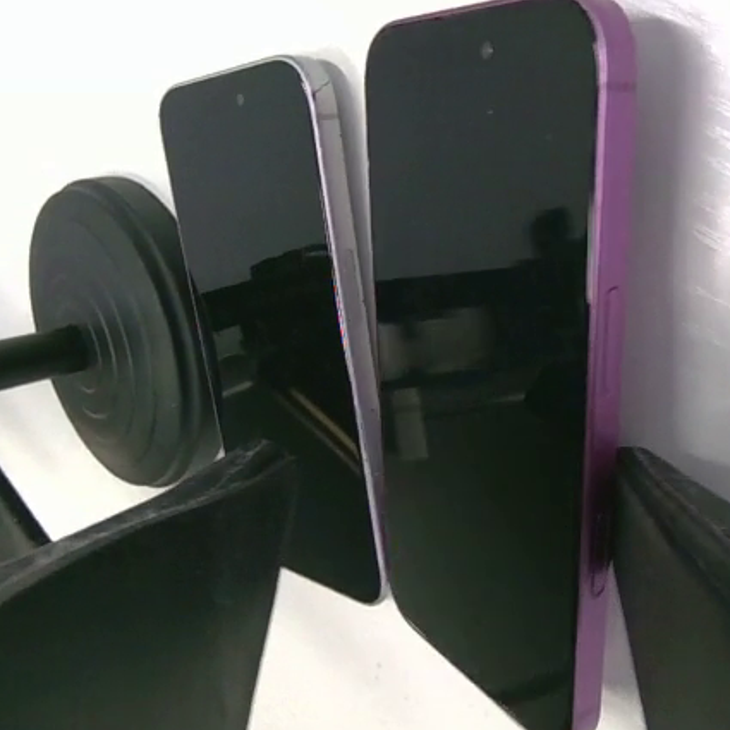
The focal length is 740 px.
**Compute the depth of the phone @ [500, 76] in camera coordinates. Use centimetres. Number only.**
13.2

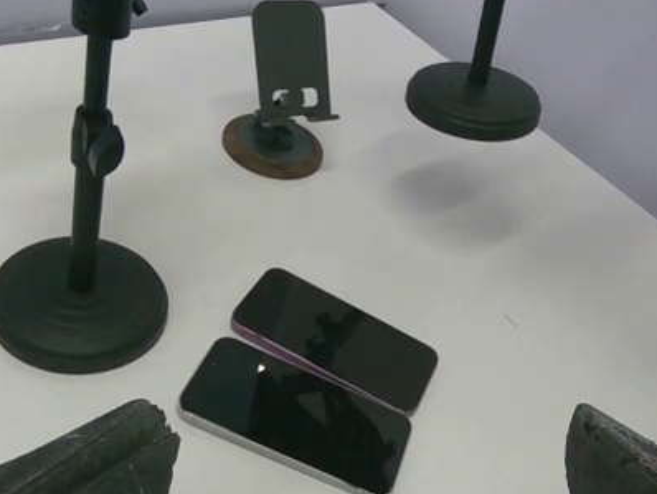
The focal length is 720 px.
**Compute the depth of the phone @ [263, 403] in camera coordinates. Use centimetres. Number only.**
46.4

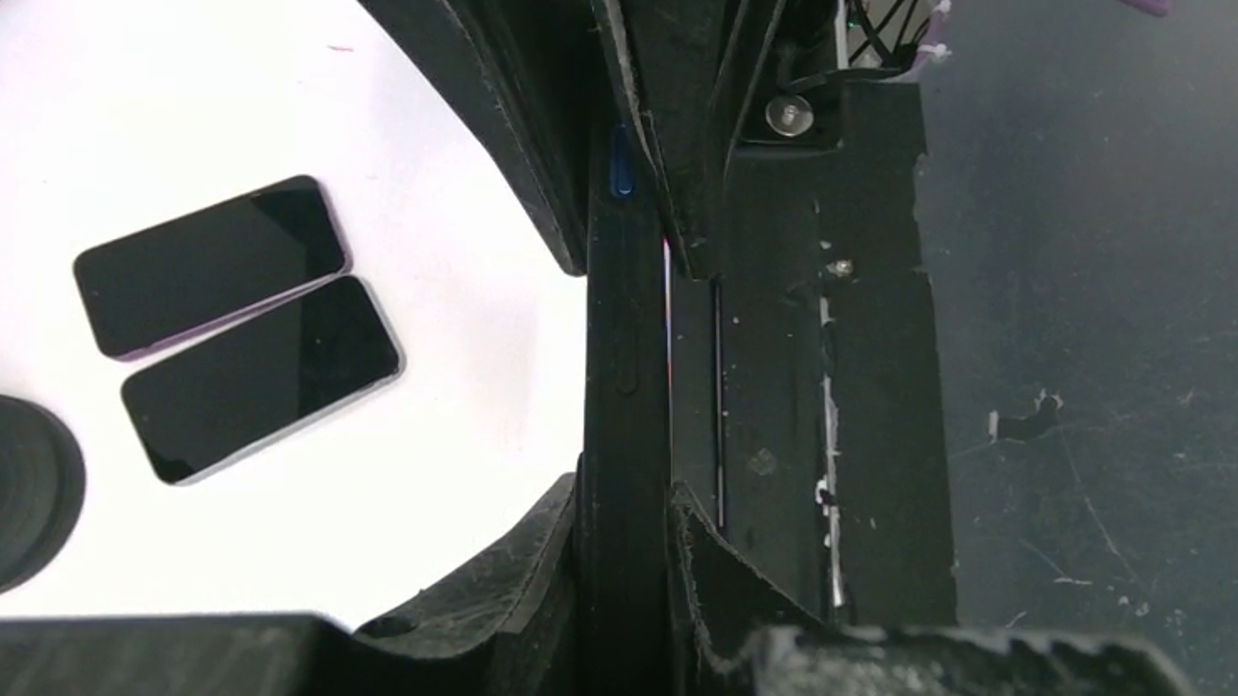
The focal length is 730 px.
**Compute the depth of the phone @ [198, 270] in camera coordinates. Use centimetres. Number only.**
42.2

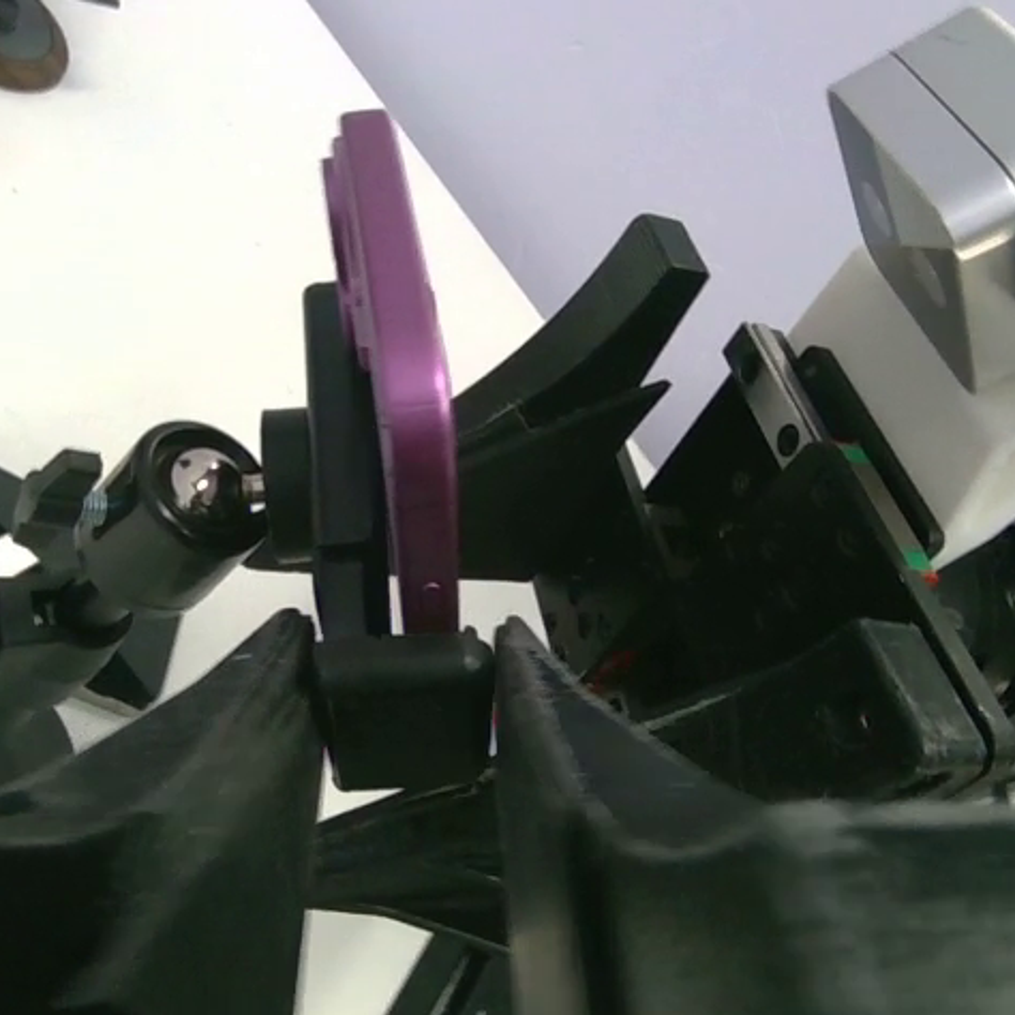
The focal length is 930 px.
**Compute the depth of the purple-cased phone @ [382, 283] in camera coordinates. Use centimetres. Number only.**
11.4

